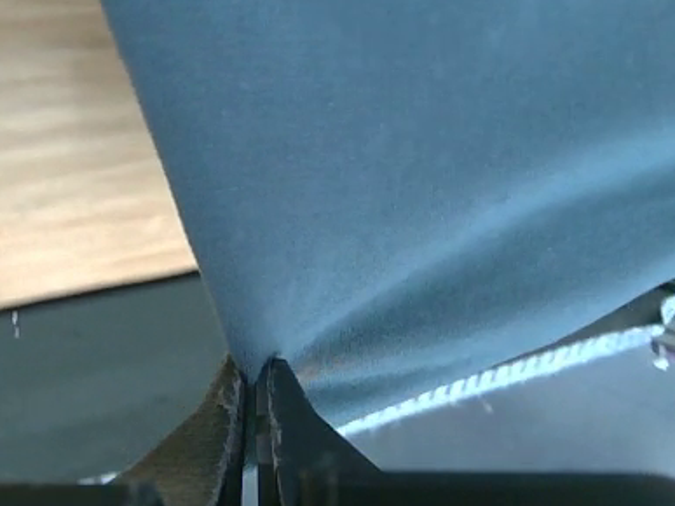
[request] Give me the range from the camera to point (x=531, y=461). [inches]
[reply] Roughly 19.7 in from the viewpoint.
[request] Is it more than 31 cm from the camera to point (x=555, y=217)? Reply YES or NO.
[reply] NO
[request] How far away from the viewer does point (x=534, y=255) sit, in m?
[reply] Somewhere near 0.191 m.
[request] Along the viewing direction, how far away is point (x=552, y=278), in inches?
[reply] Its depth is about 7.5 in.
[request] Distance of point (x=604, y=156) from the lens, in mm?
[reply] Approximately 203 mm.
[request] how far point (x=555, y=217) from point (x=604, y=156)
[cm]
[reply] Somewhere around 2.4 cm.
